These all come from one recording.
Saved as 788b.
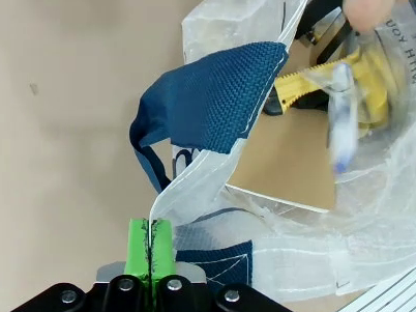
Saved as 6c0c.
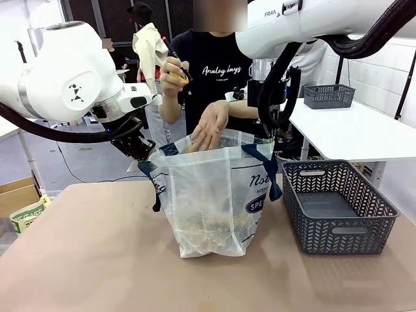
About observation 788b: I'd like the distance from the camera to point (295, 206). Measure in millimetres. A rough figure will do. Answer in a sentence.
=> Point (295, 206) sits 352 mm from the camera.
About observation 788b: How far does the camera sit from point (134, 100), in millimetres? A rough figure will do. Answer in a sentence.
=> The range from the camera to point (134, 100) is 380 mm.
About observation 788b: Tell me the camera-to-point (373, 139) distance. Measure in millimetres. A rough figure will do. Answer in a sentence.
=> The distance from the camera to point (373, 139) is 368 mm.
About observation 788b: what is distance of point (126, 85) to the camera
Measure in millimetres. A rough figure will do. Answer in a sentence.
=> Point (126, 85) is at a depth of 378 mm.
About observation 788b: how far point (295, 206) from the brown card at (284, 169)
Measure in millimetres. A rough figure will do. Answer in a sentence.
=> The estimated distance from the brown card at (284, 169) to point (295, 206) is 37 mm.
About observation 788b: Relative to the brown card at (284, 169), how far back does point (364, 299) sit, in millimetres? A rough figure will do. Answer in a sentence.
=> The extra depth of point (364, 299) over the brown card at (284, 169) is 248 mm.
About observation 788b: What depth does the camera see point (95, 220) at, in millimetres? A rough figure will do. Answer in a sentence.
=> The z-distance from the camera to point (95, 220) is 385 mm.
